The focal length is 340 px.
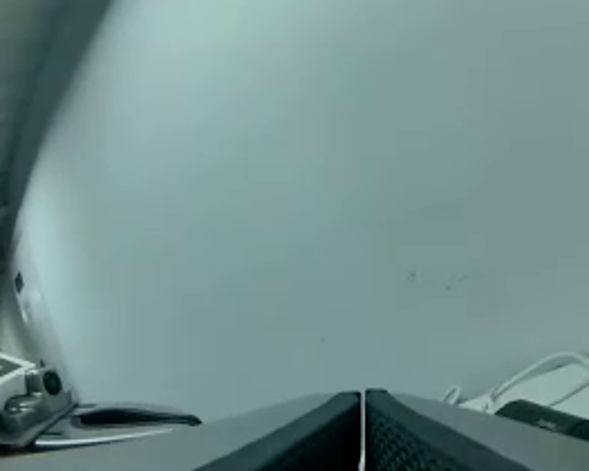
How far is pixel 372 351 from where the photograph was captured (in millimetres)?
622

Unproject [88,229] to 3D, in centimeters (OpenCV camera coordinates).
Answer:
(-86.8, -2.1, 136.1)

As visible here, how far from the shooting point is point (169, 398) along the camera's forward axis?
119.1cm

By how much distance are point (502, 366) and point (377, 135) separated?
0.447 metres

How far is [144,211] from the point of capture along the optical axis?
1040mm

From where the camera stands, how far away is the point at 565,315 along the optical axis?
0.400 meters

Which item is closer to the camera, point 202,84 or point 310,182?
point 310,182

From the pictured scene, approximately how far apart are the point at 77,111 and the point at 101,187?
0.387 m

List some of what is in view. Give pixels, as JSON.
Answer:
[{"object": "dryer", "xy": [549, 425]}]

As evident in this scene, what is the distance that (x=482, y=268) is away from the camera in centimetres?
47.2

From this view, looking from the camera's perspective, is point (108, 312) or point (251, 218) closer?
point (251, 218)

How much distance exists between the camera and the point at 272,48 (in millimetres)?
647

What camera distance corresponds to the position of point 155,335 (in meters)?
1.143

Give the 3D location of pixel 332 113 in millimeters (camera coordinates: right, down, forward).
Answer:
(64, -222, 589)

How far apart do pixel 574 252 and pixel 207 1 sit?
94.3cm

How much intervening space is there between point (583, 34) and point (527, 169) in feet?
0.709

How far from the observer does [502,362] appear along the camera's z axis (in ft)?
1.541

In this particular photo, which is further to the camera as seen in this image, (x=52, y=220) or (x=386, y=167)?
(x=52, y=220)
